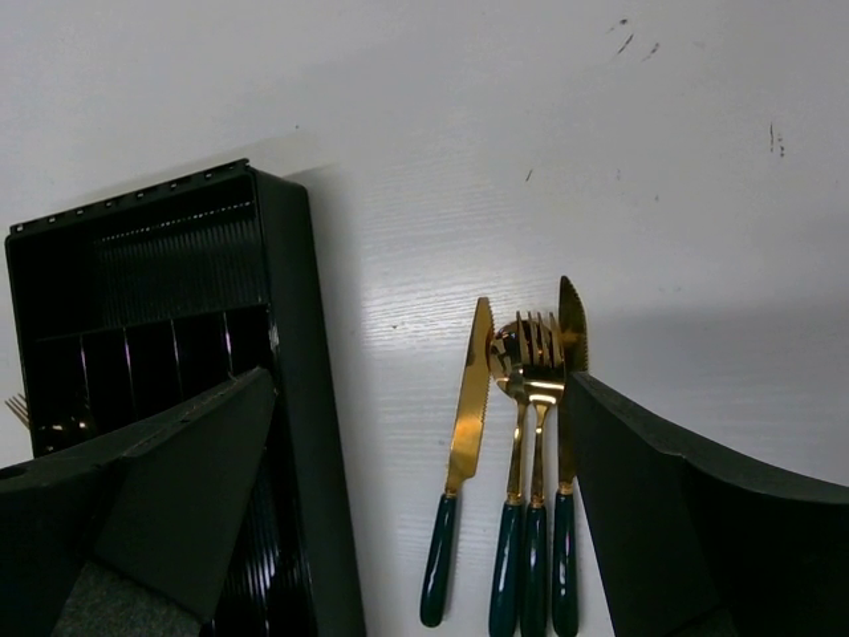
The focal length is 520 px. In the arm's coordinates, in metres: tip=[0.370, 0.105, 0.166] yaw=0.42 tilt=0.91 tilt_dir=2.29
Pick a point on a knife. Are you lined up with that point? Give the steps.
Knife: pixel (475, 374)
Where the gripper would land if lowered straight down: (519, 347)
Offset right in the picture ≈ -0.029 m
Offset up in the picture ≈ -0.018 m
Picture right, in the arm's axes = (cos(yaw), sin(yaw)) = (cos(0.42), sin(0.42)) = (0.913, 0.408)
Picture up, in the arm's axes = (-sin(yaw), cos(yaw)) = (-0.408, 0.913)
Move = offset right × picture right + offset up × picture up = -0.029 × (0.913, 0.408) + (-0.018) × (-0.408, 0.913) = (-0.019, -0.028) m
Goal = tip + move = (0.370, 0.105) + (-0.019, -0.028) = (0.351, 0.077) m
Distance to move = √((-0.019)² + (-0.028)²) = 0.034 m
Lined up (within 0.02 m)? 0.034 ≥ 0.02, so no
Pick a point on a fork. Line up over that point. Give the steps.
Fork: pixel (544, 377)
Where the gripper would land if lowered straight down: (519, 347)
Offset right in the picture ≈ 0.012 m
Offset up in the picture ≈ -0.016 m
Picture right, in the arm's axes = (cos(yaw), sin(yaw)) = (cos(0.42), sin(0.42)) = (0.913, 0.408)
Picture up, in the arm's axes = (-sin(yaw), cos(yaw)) = (-0.408, 0.913)
Move = offset right × picture right + offset up × picture up = 0.012 × (0.913, 0.408) + (-0.016) × (-0.408, 0.913) = (0.017, -0.010) m
Goal = tip + move = (0.370, 0.105) + (0.017, -0.010) = (0.387, 0.095) m
Distance to move = √(0.017² + (-0.010)²) = 0.01972 m
Lined up to begin with (within 0.02 m)? 0.01972 < 0.02, so yes
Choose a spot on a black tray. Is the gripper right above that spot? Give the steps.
Black tray: pixel (161, 291)
Where the gripper would land if lowered straight down: (519, 347)
Offset right in the picture ≈ -0.257 m
Offset up in the picture ≈ 0.032 m
Picture right, in the arm's axes = (cos(yaw), sin(yaw)) = (cos(0.42), sin(0.42)) = (0.913, 0.408)
Picture up, in the arm's axes = (-sin(yaw), cos(yaw)) = (-0.408, 0.913)
Move = offset right × picture right + offset up × picture up = -0.257 × (0.913, 0.408) + 0.032 × (-0.408, 0.913) = (-0.248, -0.076) m
Goal = tip + move = (0.370, 0.105) + (-0.248, -0.076) = (0.122, 0.029) m
Distance to move = √((-0.248)² + (-0.076)²) = 0.259 m
Lined up (within 0.02 m)? 0.259 ≥ 0.02, so no
